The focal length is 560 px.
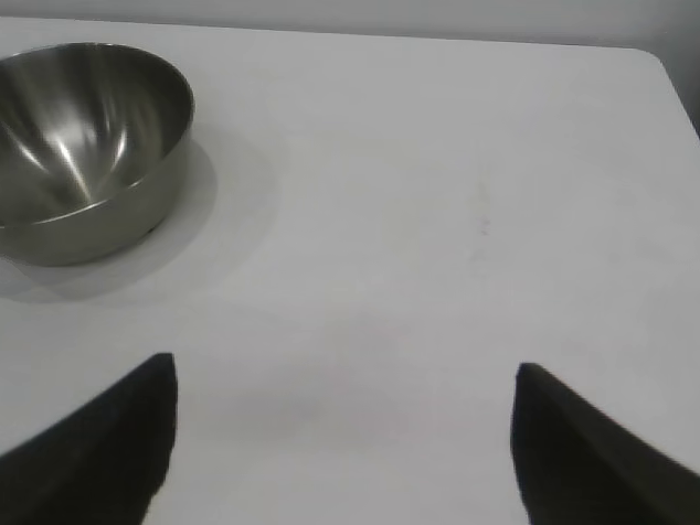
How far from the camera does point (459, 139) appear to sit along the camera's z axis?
528mm

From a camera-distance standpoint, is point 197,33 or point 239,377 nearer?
point 239,377

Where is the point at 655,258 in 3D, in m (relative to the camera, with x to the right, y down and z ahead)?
(0.231, -0.003, 0.432)

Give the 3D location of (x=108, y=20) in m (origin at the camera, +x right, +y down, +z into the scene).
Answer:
(-0.307, -0.309, 0.722)

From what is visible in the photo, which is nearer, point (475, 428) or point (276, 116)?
point (475, 428)

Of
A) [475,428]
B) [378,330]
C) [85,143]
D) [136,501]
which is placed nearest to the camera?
[136,501]

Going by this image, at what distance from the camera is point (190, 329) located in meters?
0.393

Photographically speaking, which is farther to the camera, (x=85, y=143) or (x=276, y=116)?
(x=276, y=116)

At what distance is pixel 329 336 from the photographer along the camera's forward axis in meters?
0.388

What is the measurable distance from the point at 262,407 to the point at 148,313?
0.112 metres

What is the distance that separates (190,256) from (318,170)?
0.452ft

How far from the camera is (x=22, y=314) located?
1.316 feet

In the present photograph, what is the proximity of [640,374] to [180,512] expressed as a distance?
29.3 centimetres

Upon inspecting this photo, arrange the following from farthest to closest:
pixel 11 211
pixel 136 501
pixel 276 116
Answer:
pixel 276 116 > pixel 11 211 > pixel 136 501

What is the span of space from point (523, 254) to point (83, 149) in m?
0.383

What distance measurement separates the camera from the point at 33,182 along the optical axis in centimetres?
47.6

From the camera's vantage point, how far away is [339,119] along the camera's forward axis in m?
0.549

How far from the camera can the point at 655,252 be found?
43.6cm

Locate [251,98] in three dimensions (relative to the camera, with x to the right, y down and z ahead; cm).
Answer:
(-10.0, -16.7, 57.3)

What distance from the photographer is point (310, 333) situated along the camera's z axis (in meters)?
0.390

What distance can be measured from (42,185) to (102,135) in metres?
0.066

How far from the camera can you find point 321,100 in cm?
57.0

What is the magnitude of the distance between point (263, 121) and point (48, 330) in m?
0.269
